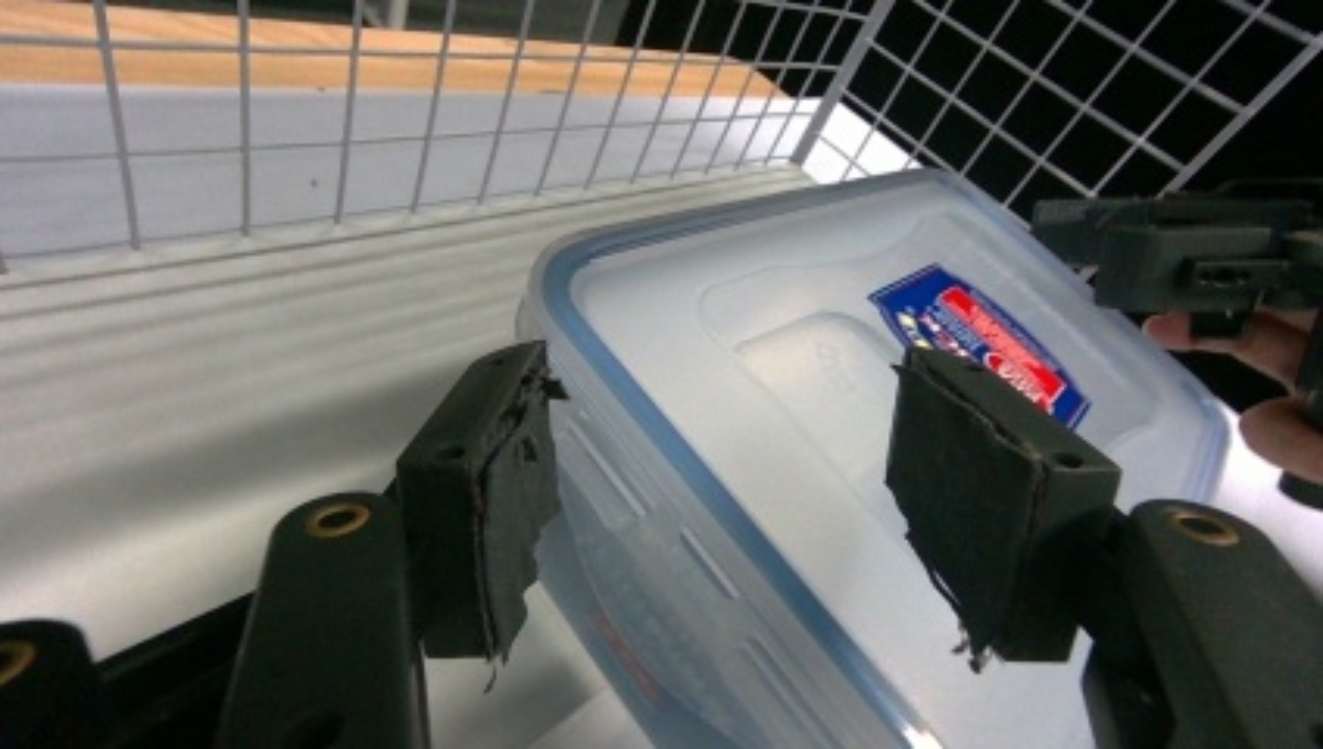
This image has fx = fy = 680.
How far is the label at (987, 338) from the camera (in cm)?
21.4
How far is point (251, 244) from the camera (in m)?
0.19
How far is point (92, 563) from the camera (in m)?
0.12
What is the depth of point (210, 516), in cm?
13.4
